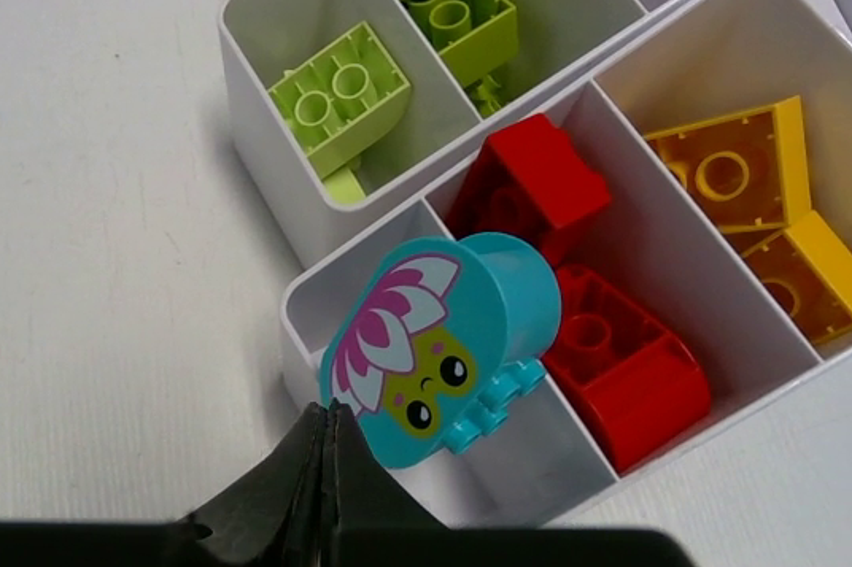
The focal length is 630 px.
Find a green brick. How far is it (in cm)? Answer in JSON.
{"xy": [345, 97], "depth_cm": 21.4}
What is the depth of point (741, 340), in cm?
16.1
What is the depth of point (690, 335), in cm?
17.5
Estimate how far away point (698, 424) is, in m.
0.159
